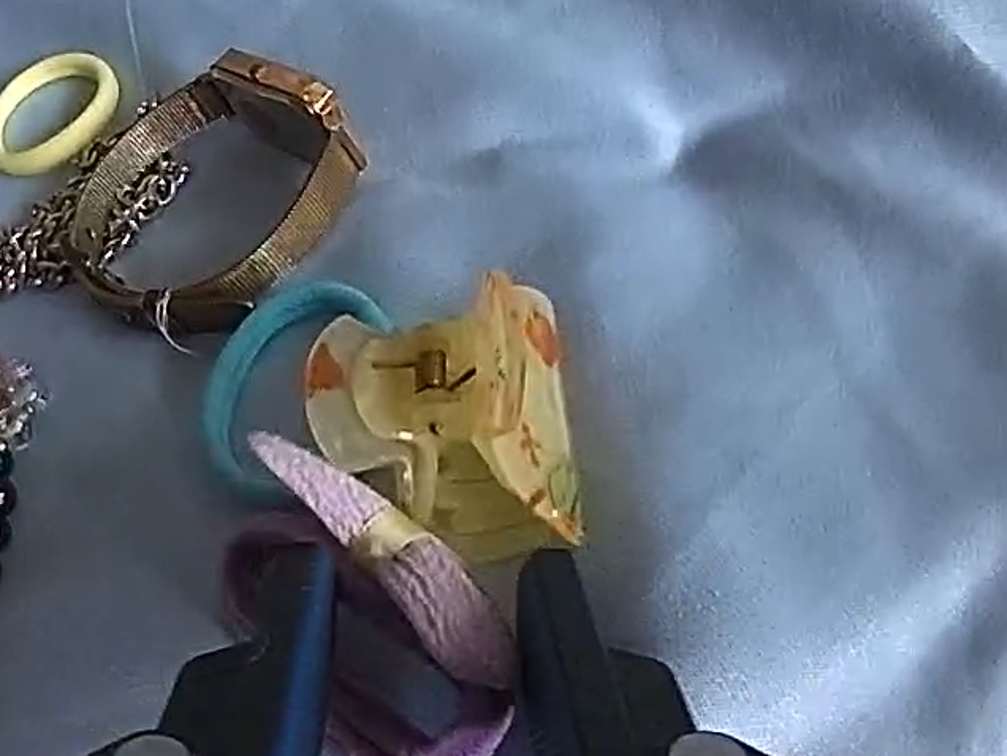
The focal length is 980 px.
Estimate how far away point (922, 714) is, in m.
0.105
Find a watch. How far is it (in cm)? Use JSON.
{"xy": [295, 110], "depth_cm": 18.5}
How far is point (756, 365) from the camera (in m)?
0.142
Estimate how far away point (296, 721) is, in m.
0.086
